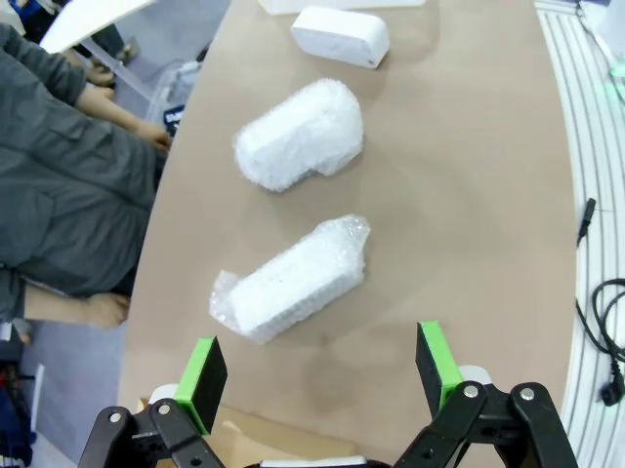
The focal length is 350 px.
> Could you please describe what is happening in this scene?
A two-fingered black gripper with green pads is held above a tan tabletop where wrapped and bare white objects are laid out in a row. A person in dark grey clothing stands at the left side of the table. A black cable lies on a white ridged surface to the right.
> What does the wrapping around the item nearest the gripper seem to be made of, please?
Clear plastic bubble wrap.
> What's the distance to the point at pixel (x=341, y=36) from the camera position? Roughly is fine.
0.43 m
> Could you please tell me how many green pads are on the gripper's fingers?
Two green pads.
> Estimate the distance from the camera to the spot at (x=604, y=128). Roughly is fine.
0.47 m
